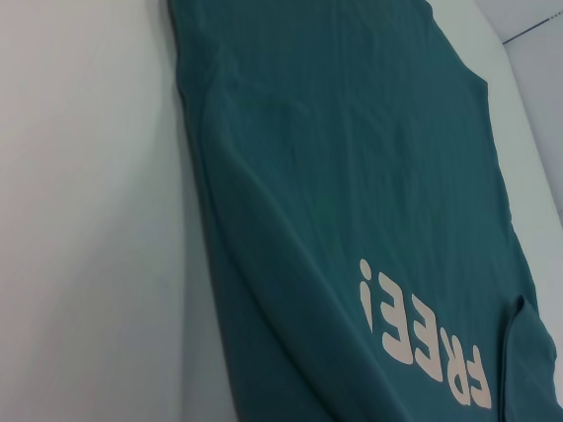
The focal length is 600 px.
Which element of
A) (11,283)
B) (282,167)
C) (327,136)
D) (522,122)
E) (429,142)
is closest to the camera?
(11,283)

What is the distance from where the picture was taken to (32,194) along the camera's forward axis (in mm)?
195

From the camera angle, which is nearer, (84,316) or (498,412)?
(84,316)

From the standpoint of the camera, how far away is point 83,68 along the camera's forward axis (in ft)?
0.771

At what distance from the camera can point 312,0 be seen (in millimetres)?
452

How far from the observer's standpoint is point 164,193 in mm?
244

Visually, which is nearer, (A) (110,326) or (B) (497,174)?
(A) (110,326)

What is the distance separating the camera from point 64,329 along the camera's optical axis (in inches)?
7.32

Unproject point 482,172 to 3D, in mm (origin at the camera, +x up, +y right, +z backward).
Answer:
(43, 222, -666)

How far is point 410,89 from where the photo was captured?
569 millimetres

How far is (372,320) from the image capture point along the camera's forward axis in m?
0.340

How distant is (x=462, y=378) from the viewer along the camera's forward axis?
41.5 cm

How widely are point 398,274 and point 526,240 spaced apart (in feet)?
1.333

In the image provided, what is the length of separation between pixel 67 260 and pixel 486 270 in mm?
436

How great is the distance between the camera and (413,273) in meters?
0.413

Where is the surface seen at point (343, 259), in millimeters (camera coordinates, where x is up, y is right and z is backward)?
(-28, 35, -339)

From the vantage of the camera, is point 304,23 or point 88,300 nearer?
point 88,300

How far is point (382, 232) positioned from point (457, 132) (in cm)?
29.4

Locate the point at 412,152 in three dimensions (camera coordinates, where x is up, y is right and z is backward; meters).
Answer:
(0.050, 0.111, -0.508)

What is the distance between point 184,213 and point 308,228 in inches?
3.53

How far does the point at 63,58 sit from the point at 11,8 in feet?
0.078

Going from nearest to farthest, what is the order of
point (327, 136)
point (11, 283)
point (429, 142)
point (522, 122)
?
point (11, 283), point (327, 136), point (429, 142), point (522, 122)

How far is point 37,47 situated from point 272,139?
0.132 m
